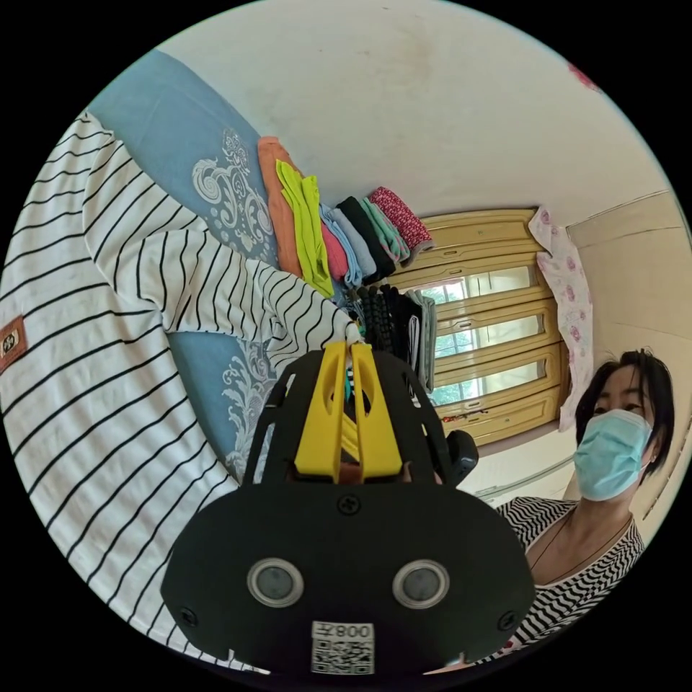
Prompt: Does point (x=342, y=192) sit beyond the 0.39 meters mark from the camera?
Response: Yes.

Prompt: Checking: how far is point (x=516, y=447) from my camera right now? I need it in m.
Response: 1.466

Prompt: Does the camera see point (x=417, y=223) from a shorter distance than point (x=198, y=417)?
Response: No.

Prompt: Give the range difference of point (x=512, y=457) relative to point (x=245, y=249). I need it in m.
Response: 1.148

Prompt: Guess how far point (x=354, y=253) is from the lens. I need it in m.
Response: 0.878

